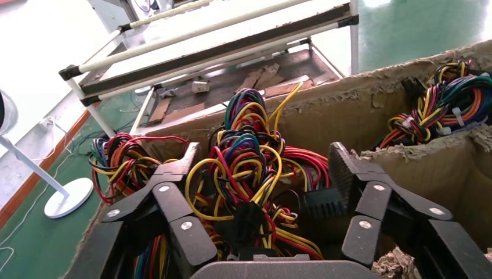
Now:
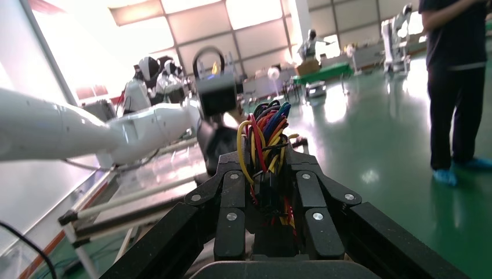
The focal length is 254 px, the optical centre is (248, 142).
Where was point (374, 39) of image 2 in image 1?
out of view
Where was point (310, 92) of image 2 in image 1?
out of view
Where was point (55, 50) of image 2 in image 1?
out of view
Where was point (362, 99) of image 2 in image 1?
out of view
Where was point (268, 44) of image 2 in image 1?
out of view
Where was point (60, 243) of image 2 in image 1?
[89, 118]
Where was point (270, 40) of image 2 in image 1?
out of view
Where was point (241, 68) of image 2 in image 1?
out of view
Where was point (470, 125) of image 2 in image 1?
out of view
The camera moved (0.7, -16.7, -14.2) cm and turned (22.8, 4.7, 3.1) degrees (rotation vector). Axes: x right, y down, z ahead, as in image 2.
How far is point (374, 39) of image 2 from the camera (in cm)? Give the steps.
Match in image 1: out of view, so can't triangulate
Depth by eye: about 679.3 cm
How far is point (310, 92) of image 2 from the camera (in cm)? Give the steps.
Match in image 1: out of view, so can't triangulate
Depth by eye: about 600.6 cm
